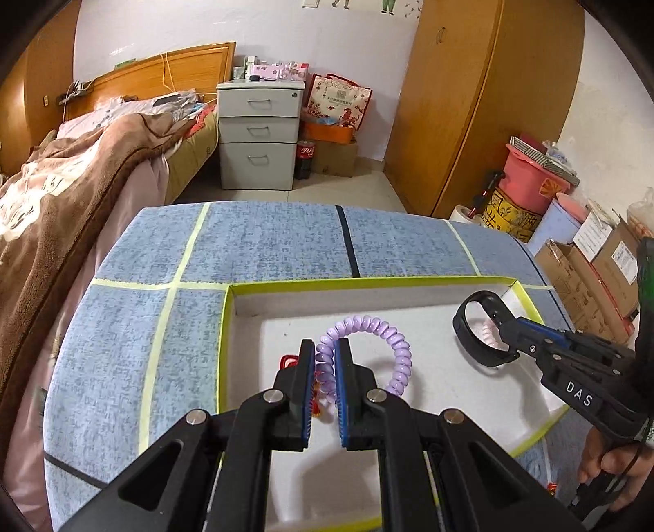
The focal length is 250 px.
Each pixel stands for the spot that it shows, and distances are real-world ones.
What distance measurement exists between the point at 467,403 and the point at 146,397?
226 millimetres

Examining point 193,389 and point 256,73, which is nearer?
point 193,389

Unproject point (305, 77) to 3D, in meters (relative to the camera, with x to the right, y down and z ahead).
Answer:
(-0.097, -1.095, 1.025)

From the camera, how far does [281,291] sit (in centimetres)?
16.7

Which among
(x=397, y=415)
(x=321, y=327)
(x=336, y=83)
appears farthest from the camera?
(x=336, y=83)

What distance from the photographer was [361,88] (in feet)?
3.596

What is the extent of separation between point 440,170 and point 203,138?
1.009 m

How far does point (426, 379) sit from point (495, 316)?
77 millimetres

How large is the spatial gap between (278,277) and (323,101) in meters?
1.365

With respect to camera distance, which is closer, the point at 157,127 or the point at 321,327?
the point at 321,327

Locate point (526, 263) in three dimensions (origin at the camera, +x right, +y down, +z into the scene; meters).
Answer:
(0.310, -0.028, 0.290)

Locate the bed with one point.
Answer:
(61,197)

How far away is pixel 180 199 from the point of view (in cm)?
109.2

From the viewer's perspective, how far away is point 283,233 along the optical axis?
24.2 centimetres

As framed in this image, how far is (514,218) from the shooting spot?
0.773 metres

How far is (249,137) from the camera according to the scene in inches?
39.46

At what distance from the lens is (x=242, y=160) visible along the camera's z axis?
42.79 inches

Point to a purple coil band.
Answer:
(380, 332)

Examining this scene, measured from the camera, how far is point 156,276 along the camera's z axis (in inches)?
7.30
